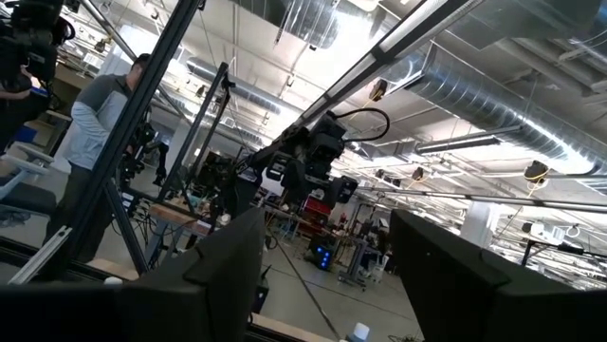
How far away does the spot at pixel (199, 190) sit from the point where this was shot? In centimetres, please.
261.3 cm

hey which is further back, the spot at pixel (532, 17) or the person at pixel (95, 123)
The person at pixel (95, 123)

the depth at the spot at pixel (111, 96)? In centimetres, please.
204.9 cm

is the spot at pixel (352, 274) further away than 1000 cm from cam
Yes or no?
No

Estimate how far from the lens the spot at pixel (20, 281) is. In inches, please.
22.1 in

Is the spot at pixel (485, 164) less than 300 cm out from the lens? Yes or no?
No

